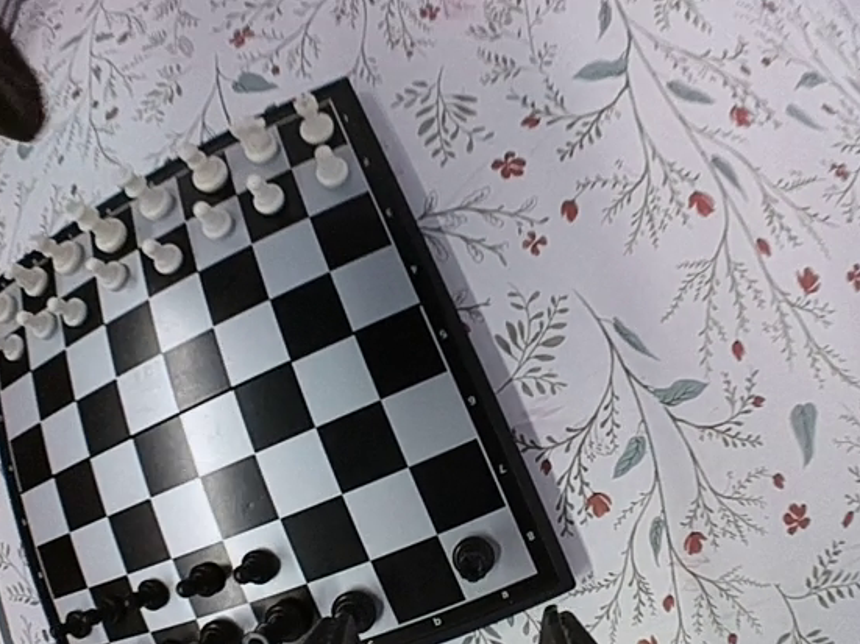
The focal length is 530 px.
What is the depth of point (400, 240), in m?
0.24
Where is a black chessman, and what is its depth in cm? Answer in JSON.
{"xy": [287, 619], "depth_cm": 21.0}
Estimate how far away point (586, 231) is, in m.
0.25
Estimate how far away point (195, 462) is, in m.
0.23
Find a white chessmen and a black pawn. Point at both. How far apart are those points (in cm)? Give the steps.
White chessmen: pixel (208, 167), depth: about 24.7 cm
Black pawn: pixel (475, 552), depth: about 21.5 cm
Offset across the image: about 22.6 cm
Depth offset = 24.7 - 21.5 = 3.2 cm
Total distance = sqrt(offset across the image^2 + depth offset^2) = sqrt(22.6^2 + 3.2^2) = 22.8 cm
